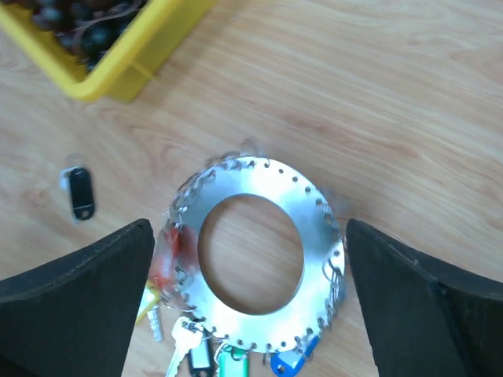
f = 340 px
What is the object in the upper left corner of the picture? A yellow plastic bin
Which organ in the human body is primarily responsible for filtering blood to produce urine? The kidney is the organ primarily responsible for filtering blood to produce urine.
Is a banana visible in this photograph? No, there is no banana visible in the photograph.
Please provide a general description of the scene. A shiny ring-shaped object lies on a wooden surface between two black gripper fingers, with several small colourful items along its lower edge. A small black item lies on its own to the left, and a yellow bin holding dark objects stands in the upper left corner.
Operator question: is the loose black tag near column 82, row 192 to the gripper's left in this view? (yes/no) yes
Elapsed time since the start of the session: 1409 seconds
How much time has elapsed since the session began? A total of 1409 seconds has elapsed since the session began.
